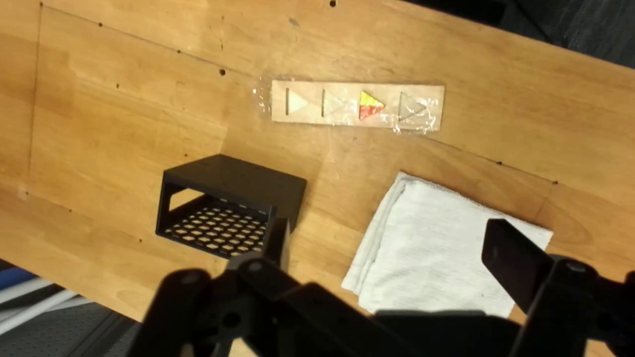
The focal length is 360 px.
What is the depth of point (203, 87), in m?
0.511
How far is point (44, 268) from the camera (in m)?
0.640
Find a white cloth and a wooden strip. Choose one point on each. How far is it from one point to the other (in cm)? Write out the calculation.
White cloth: at (417, 270), depth ≈ 50.6 cm
Wooden strip: at (327, 103), depth ≈ 46.6 cm
Difference across the image ≈ 25.8 cm
Depth difference = 50.6 − 46.6 = 4.0 cm
Distance = √(difference across the image² + depth difference²) = √(25.8² + 4.0²) = 26.1 cm
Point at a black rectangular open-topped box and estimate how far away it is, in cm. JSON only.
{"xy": [230, 223], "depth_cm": 48.5}
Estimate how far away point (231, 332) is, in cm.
11.4
